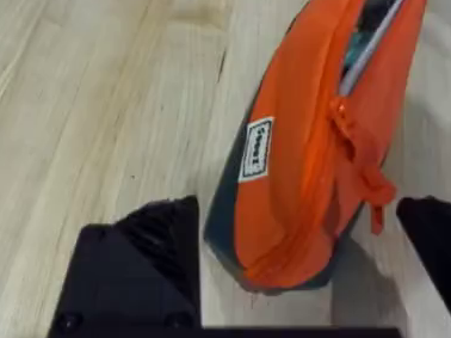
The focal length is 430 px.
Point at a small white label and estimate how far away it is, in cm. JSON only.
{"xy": [254, 169], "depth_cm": 23.3}
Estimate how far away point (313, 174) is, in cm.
19.1
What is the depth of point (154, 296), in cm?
10.9
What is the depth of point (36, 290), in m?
0.236
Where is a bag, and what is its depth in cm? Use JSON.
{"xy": [302, 176], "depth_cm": 19.3}
